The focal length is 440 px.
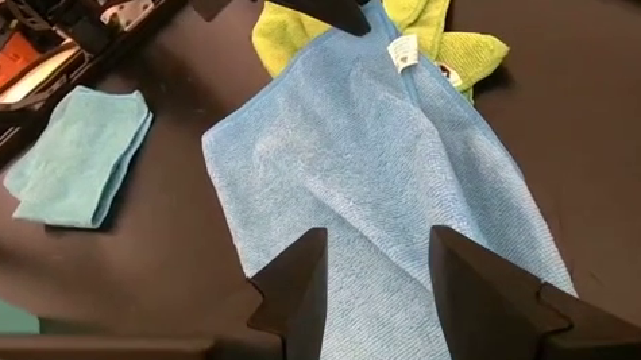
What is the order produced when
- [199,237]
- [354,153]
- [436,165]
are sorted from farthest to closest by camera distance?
[199,237] → [354,153] → [436,165]

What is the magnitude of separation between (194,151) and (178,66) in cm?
14.0

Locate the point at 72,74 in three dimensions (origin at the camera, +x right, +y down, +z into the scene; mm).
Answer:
(-321, -136, 570)

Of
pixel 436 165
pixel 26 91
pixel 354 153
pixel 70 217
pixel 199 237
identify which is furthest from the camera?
pixel 26 91

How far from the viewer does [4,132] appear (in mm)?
580

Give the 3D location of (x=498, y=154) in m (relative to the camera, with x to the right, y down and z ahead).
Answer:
(0.104, -0.015, 0.251)

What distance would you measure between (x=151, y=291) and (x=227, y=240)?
75mm

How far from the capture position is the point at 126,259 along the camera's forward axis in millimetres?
380

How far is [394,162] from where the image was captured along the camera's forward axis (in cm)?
27.1

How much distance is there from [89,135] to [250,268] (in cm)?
29.3

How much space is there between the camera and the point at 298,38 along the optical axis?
1.235 feet

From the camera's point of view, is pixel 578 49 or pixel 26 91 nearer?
pixel 578 49

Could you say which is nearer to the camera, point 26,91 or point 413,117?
point 413,117

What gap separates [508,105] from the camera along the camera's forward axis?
279 mm

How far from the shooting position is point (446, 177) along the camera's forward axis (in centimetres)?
23.2

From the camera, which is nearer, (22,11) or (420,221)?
(420,221)

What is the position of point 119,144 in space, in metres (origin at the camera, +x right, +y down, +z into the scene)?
(-0.206, -0.036, 0.453)

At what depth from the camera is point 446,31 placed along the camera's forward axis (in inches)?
13.19

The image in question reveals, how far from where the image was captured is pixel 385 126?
10.92 inches

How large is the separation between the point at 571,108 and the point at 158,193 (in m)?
0.337

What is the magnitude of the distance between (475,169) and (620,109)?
0.089 m

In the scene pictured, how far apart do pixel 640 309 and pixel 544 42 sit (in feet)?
0.588

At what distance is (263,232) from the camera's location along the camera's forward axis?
0.314m
